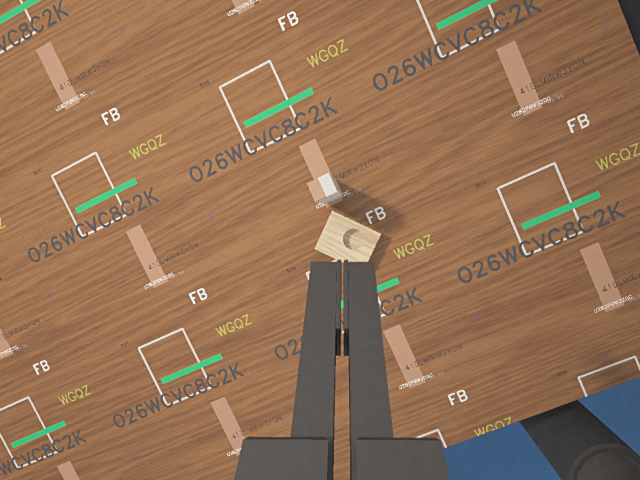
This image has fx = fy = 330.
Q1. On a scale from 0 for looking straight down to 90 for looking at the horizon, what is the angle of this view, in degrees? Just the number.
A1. 10

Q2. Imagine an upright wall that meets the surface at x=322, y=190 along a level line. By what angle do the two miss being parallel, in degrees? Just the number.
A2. 89

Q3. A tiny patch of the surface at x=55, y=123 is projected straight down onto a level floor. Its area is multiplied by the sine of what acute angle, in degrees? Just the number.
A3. 90

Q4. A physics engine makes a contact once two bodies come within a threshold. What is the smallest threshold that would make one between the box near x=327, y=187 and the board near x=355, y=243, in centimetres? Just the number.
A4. 1

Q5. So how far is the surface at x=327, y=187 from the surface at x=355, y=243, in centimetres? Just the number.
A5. 10

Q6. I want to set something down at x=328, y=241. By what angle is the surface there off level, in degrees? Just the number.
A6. 0

